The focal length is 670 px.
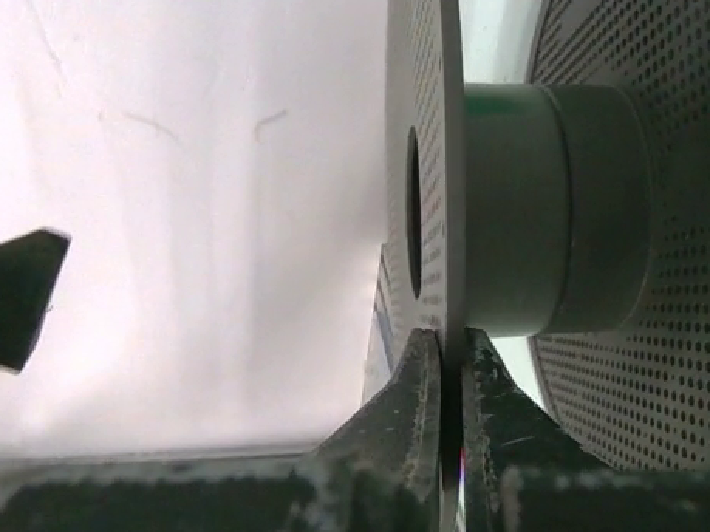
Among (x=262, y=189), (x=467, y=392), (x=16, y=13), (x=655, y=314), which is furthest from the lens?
(x=262, y=189)

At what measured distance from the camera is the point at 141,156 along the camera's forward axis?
0.59 meters

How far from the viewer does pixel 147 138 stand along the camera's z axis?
22.96 inches

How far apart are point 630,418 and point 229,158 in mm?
472

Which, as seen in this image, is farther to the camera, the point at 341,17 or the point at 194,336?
the point at 194,336

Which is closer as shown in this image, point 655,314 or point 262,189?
point 655,314

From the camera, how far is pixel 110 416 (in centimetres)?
75.2

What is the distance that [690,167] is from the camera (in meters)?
0.16

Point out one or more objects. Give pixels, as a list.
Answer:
- hub (557,208)

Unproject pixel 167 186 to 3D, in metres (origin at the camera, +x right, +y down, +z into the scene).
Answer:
(-0.159, -0.070, 0.610)

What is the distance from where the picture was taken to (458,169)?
4.54 inches

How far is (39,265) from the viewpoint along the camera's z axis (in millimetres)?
318

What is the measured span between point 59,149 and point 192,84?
122 millimetres

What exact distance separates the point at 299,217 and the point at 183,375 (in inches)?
8.76

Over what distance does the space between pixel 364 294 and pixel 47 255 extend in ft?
1.36

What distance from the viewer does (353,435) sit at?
0.288 feet

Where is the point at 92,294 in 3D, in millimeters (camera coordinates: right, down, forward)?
(-241, 27, 663)

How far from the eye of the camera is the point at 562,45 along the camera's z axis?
247mm
